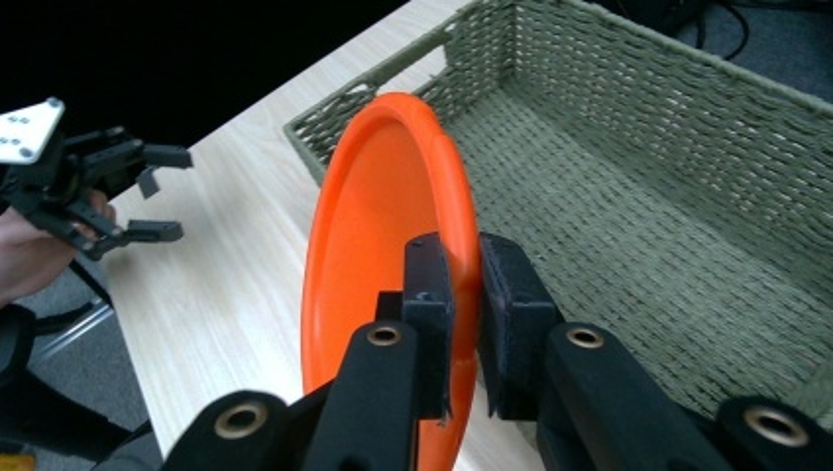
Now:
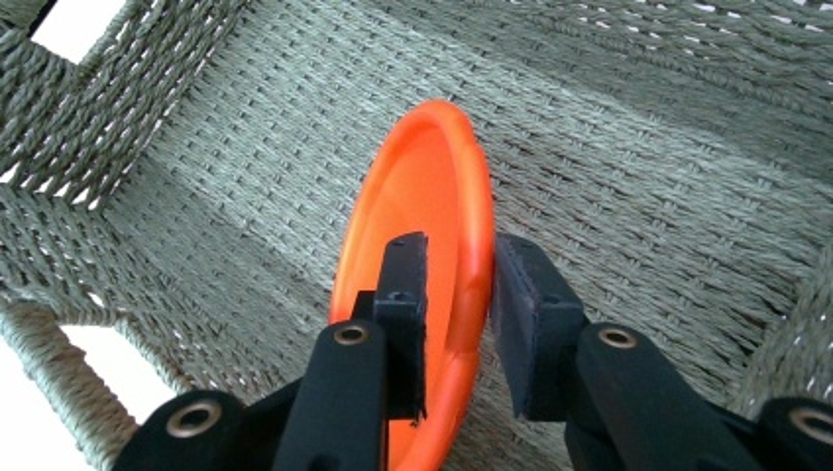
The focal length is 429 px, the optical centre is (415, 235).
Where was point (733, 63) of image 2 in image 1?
[795, 231]
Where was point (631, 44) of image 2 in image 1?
[732, 202]
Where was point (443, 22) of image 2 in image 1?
[608, 154]
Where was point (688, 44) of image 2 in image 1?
[769, 212]
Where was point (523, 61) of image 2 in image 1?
[658, 192]
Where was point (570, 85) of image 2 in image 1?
[687, 215]
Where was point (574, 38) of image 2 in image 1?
[694, 188]
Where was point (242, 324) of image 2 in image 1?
hidden
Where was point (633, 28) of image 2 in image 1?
[736, 194]
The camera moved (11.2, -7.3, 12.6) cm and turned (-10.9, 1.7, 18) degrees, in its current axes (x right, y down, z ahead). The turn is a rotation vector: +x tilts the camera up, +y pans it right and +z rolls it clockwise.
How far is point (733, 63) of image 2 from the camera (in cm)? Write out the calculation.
Match in image 1: (795, 231)
Lens distortion: small
Without the rotation = (795, 231) rotated by (10.9, -1.7, -18) degrees = (757, 32)
Disparity in y = 32 - 63 = -31 px
Pixels from centre = 32 - 235 = -203 px
Depth = (focal length · move down - pixels from centre · move ahead) / disparity = (429 · (-7.3) - (-203) · 12.6) / (-31) = (-3131.7 - (-2557.8)) / (-31) = -573.9 / (-31) = 18.5 cm
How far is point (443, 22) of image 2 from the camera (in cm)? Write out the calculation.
Match in image 1: (608, 154)
Lens distortion: small
Without the rotation = (608, 154) rotated by (10.9, -1.7, -18) degrees = (556, 9)
Disparity in x = 556 - 443 = 113 px
Pixels from centre = 556 - 415 = 141 px
Depth = (focal length · move right - pixels from centre · move ahead) / disparity = (429 · 11.2 - 141 · 12.6) / 113 = (4804.8 - 1776.6) / 113 = 3028.2 / 113 = 26.8 cm
